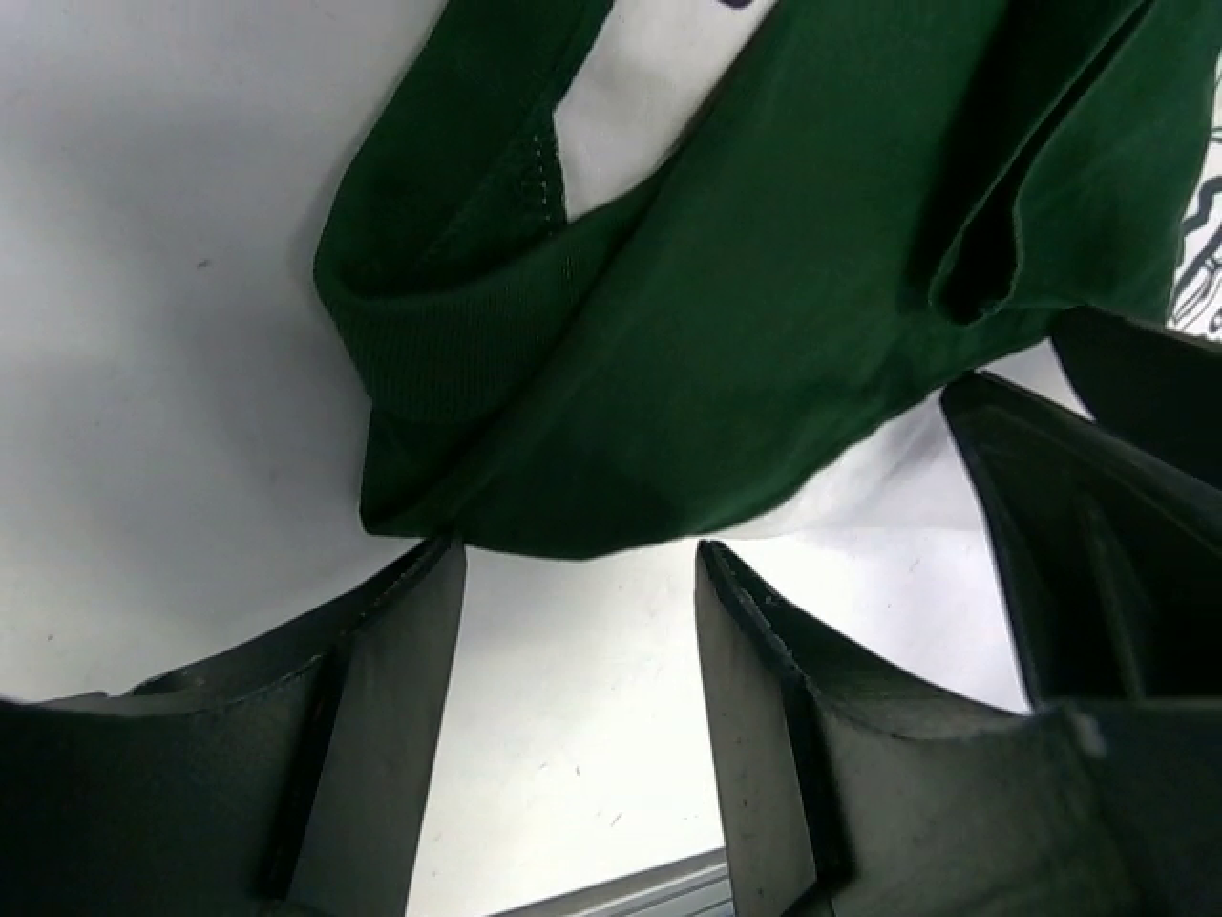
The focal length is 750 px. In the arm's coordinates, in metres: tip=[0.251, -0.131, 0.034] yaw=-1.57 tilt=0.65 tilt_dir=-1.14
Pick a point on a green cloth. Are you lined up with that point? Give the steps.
Green cloth: at (905, 182)
Spot straight below the gripper: (541, 512)
Offset right in the image ≈ 0.094 m
Offset up in the image ≈ 0.056 m
Image right, in the arm's axes = (cos(yaw), sin(yaw)) = (cos(-1.57), sin(-1.57)) = (0.001, -1.000)
Image up, in the arm's axes = (-sin(yaw), cos(yaw)) = (1.000, 0.001)
Move = offset right × image right + offset up × image up = 0.094 × (0.001, -1.000) + 0.056 × (1.000, 0.001) = (0.056, -0.094) m
Target = tip + move = (0.251, -0.131) + (0.056, -0.094) = (0.307, -0.225) m
Length of the move = √(0.056² + (-0.094)²) = 0.109 m
Lined up (within 0.02 m)? 0.109 ≥ 0.02, so no
